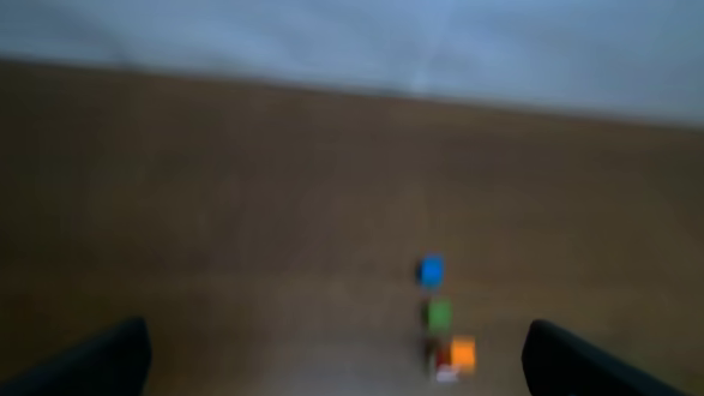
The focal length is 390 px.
### Between the spot at (271, 351) and the spot at (381, 196), which is nearer the lens? Tell me briefly.
That would be the spot at (271, 351).

### How far back from the lens is the spot at (62, 69)? Tell me briefly.
The camera is 24.7 inches from the spot at (62, 69).

### Does the spot at (672, 75) fall at a range of less than 10 inches from the camera? Return a boolean.
False

### I want to know how far the spot at (79, 304) is from the camera. Tell me briefly.
The spot at (79, 304) sits about 17.5 inches away.

### Of the two, the spot at (336, 79) and the spot at (513, 363), which one is farther back? Tell me briefly.
The spot at (336, 79) is farther.

